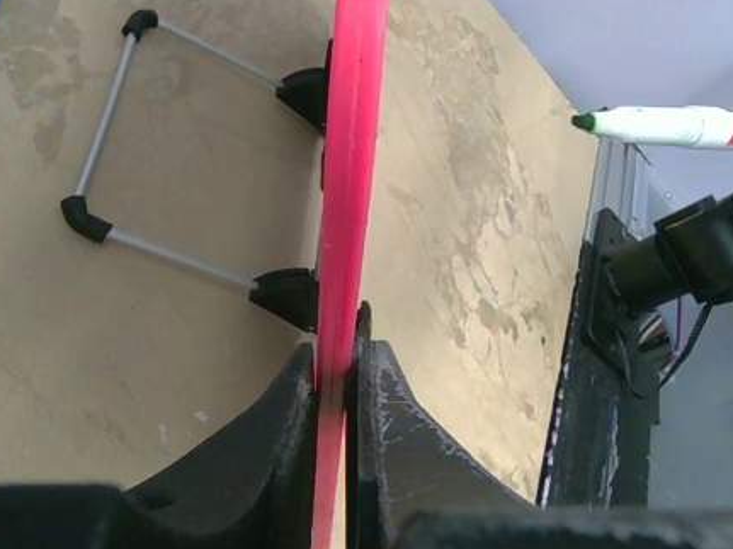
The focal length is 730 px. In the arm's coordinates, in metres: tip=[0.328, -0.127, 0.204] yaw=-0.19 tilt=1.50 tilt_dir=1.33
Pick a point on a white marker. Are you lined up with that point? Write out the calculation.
White marker: pixel (689, 126)
Spot straight below the gripper: (13, 545)
Offset right in the picture ≈ 0.046 m
Offset up in the picture ≈ 0.048 m
Picture right, in the arm's axes = (cos(yaw), sin(yaw)) = (cos(-0.19), sin(-0.19)) = (0.982, -0.189)
Picture up, in the arm's axes = (-sin(yaw), cos(yaw)) = (0.189, 0.982)
Move = offset right × picture right + offset up × picture up = 0.046 × (0.982, -0.189) + 0.048 × (0.189, 0.982) = (0.054, 0.038) m
Goal = tip + move = (0.328, -0.127) + (0.054, 0.038) = (0.382, -0.089) m
Distance to move = √(0.054² + 0.038²) = 0.066 m
Lined up (within 0.02 m)? 0.066 ≥ 0.02, so no
